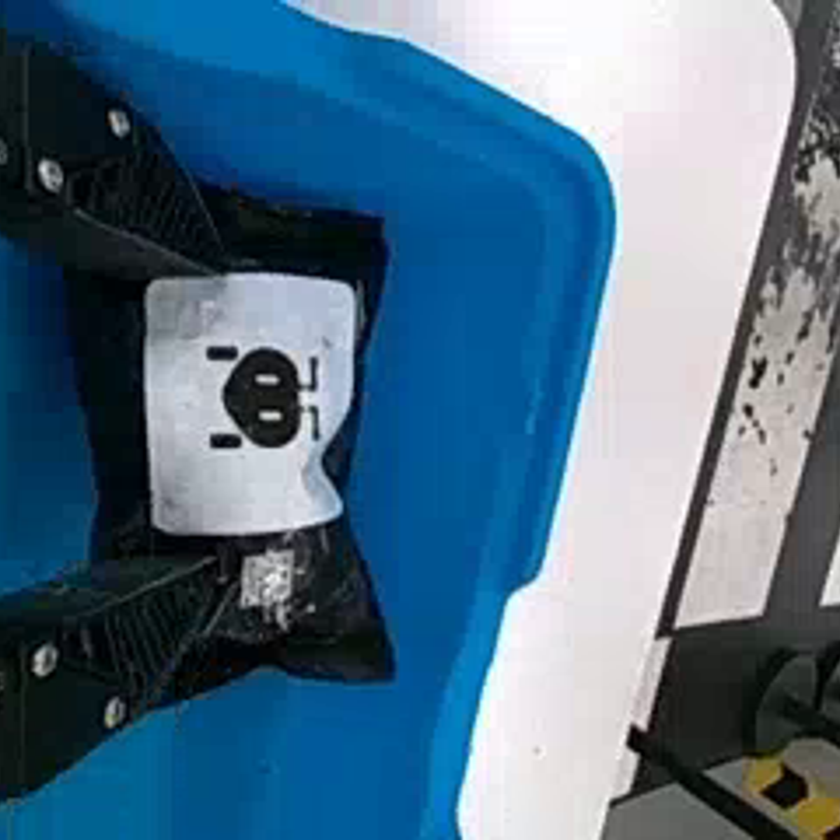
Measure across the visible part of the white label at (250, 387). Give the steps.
True span ≈ 6.3 cm
Endpoints: (250, 274), (250, 533)
Span in pixels = 533 - 274 = 259 px
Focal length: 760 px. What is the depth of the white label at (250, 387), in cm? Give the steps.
Depth = focal length × true span / span in pixels = 760 × 6.3 / 259 = 18.5 cm
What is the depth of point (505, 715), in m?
0.329
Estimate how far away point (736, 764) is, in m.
2.169
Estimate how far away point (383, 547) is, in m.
0.233
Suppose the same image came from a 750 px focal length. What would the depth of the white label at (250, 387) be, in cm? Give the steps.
Depth = focal length × true span / span in pixels = 750 × 6.3 / 259 = 18.2 cm
